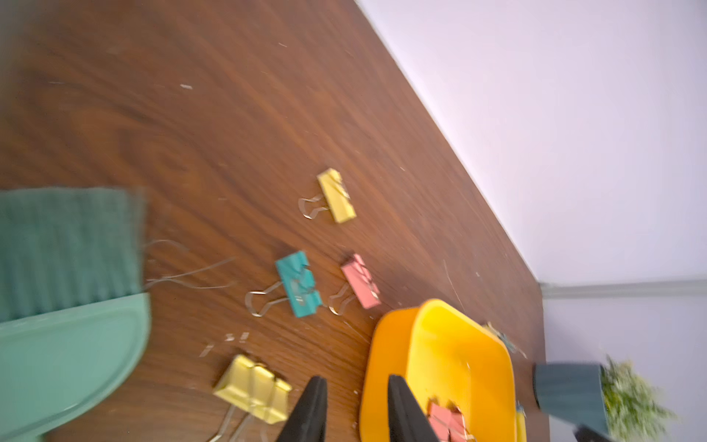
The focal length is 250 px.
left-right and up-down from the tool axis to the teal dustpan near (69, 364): left 154 mm; down 29 mm
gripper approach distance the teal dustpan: 28 mm
